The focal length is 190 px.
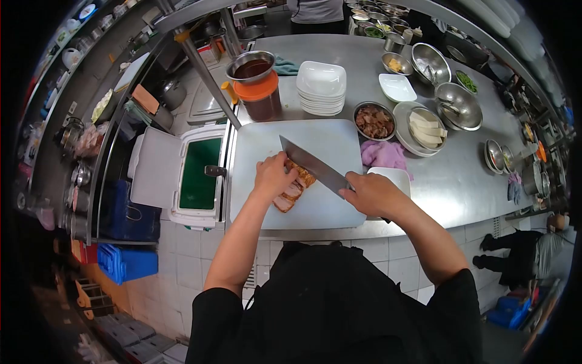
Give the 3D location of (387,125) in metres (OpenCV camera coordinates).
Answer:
(0.293, -0.193, 0.544)

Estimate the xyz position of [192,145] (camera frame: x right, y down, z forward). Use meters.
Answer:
(-0.557, -0.202, 0.853)

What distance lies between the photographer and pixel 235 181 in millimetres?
546

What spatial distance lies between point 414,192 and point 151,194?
3.652 feet

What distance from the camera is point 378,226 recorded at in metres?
0.513

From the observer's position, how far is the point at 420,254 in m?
0.271

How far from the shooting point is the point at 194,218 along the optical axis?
28.90 inches

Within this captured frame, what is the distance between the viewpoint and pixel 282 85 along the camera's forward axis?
670 millimetres

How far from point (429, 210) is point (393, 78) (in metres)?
0.545

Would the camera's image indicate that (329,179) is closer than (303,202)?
Yes

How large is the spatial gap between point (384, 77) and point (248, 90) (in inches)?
21.05

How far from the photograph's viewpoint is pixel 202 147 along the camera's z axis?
875 millimetres

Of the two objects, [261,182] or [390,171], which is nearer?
[261,182]

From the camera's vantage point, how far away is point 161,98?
1636 millimetres

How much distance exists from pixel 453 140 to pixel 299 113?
2.095ft

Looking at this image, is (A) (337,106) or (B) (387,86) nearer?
(A) (337,106)

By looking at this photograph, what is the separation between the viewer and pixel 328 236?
513mm

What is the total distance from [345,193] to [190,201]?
2.913 ft

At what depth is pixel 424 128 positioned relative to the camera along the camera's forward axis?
51.4 cm

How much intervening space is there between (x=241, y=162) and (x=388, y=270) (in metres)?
1.382

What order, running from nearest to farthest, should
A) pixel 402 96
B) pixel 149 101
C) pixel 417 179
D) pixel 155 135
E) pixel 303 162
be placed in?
pixel 303 162, pixel 417 179, pixel 402 96, pixel 155 135, pixel 149 101

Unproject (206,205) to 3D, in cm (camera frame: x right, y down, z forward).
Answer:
(-51.8, 12.2, 96.1)

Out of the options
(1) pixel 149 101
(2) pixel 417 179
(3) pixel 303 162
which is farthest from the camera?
(1) pixel 149 101
